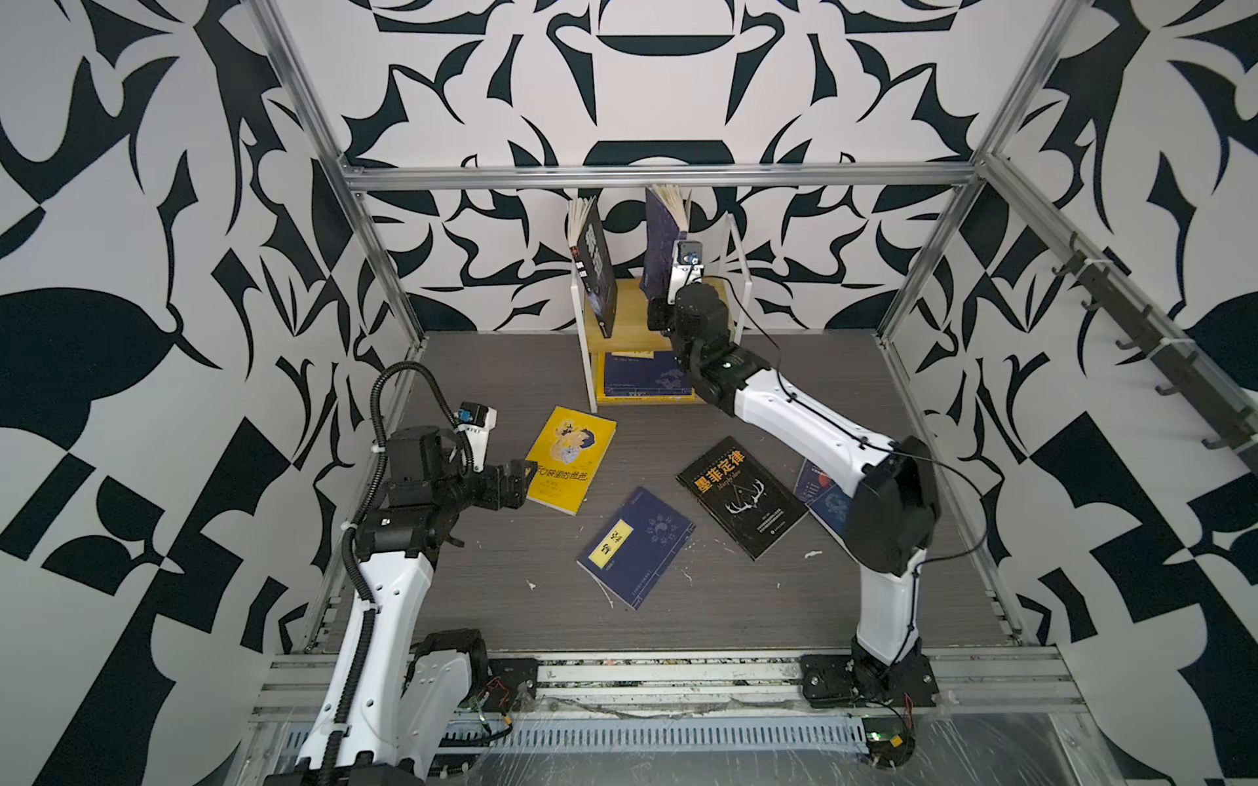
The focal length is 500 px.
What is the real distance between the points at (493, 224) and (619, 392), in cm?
44.5
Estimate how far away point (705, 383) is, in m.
0.643
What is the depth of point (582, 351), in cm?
92.4
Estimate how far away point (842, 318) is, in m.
1.248
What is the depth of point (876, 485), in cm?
48.9
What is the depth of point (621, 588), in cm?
84.4
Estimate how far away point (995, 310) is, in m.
0.926
